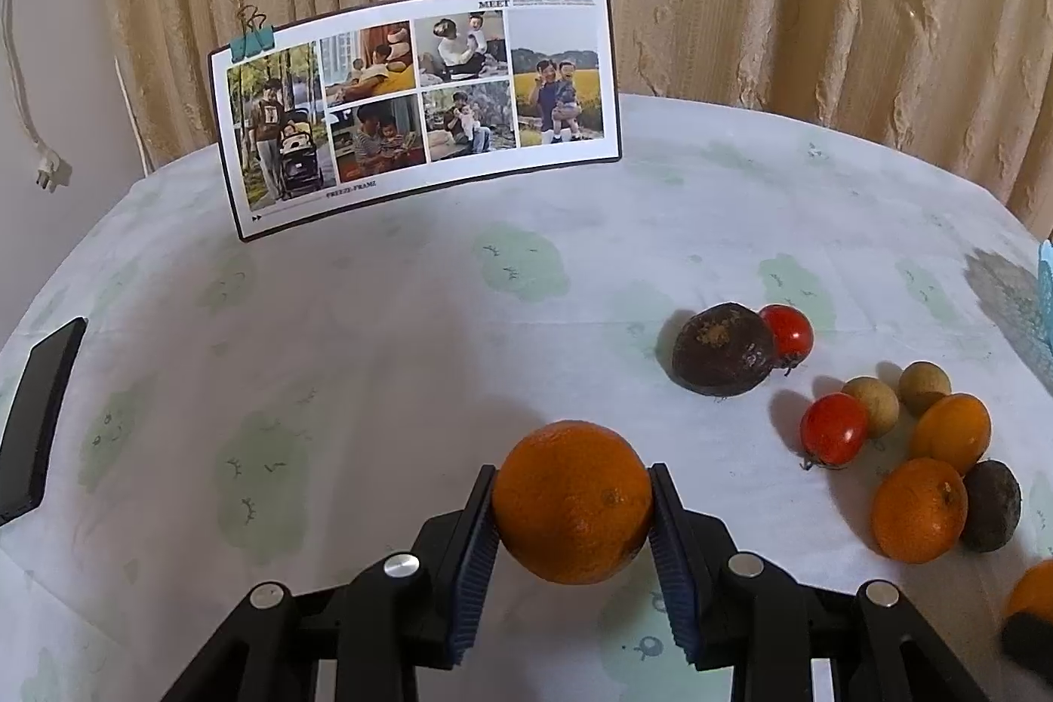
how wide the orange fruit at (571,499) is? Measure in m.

0.036 meters

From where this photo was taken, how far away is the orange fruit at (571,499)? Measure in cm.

9.4 centimeters

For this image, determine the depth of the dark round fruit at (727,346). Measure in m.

0.177 meters

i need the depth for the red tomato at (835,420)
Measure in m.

0.154 meters

